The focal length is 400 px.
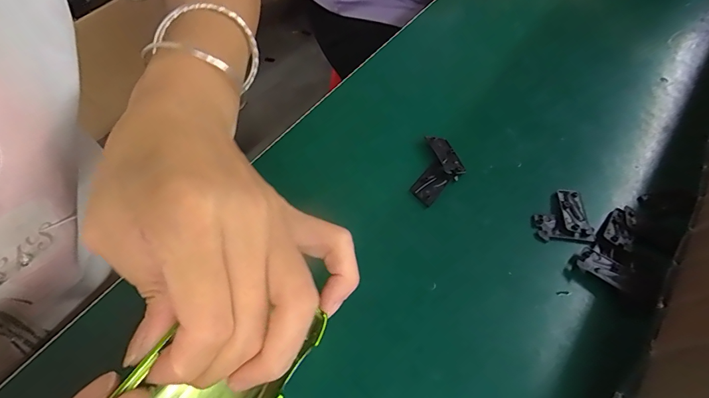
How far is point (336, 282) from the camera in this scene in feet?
0.591

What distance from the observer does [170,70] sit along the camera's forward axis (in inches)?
7.65

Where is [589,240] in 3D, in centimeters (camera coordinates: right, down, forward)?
(14.0, 2.5, 23.7)

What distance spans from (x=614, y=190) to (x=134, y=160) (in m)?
0.273

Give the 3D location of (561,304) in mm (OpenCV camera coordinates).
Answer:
(113, 58, 219)

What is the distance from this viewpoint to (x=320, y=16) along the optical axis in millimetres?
643

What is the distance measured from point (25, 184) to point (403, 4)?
51.3 centimetres

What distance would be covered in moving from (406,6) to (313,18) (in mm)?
184

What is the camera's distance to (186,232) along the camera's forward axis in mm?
132

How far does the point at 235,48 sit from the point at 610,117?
0.269 metres

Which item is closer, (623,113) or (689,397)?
(689,397)

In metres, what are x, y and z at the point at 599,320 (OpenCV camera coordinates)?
(0.131, 0.065, 0.214)

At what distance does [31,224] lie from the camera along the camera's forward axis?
202mm

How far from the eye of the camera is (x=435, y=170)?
0.257 metres

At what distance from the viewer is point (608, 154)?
0.271 metres

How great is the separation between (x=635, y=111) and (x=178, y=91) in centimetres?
31.4

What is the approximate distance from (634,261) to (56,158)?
0.316m

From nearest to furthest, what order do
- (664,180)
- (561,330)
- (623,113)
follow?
(561,330)
(664,180)
(623,113)

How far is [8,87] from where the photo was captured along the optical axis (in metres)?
0.174

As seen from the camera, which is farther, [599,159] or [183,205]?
[599,159]

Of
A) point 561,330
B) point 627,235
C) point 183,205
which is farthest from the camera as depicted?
point 627,235

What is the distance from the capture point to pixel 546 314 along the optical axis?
0.216m

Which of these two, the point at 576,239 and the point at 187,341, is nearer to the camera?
the point at 187,341
